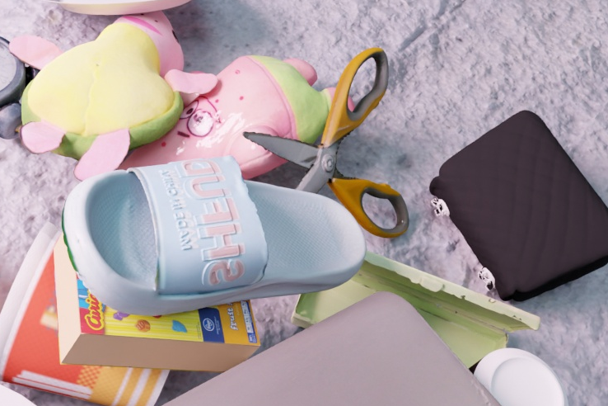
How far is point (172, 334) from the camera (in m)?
0.498
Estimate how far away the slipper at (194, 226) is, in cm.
51.3
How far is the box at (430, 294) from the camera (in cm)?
64.3
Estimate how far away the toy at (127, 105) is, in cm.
66.8
